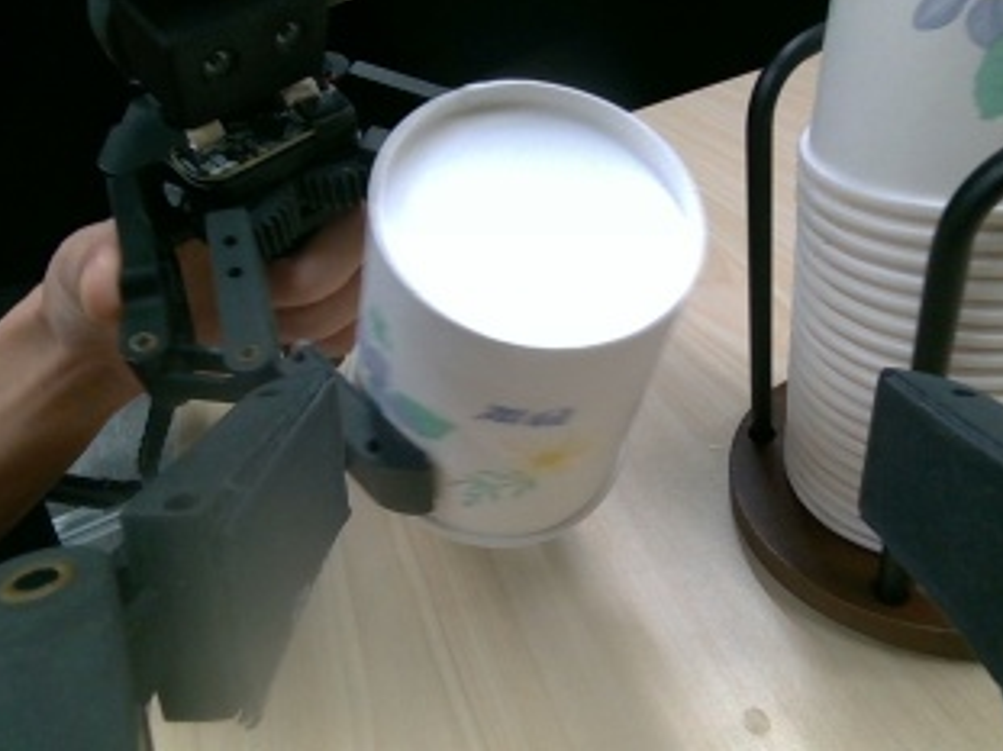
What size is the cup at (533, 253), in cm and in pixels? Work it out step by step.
Actual span: about 9.4 cm
Edge pixels: (506, 547), (550, 85)
Span in the image = sqrt((550 - 506)^2 + (547 - 85)^2) = 464 px
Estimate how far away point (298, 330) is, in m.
0.207
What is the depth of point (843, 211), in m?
0.142
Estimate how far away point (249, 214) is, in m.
0.172
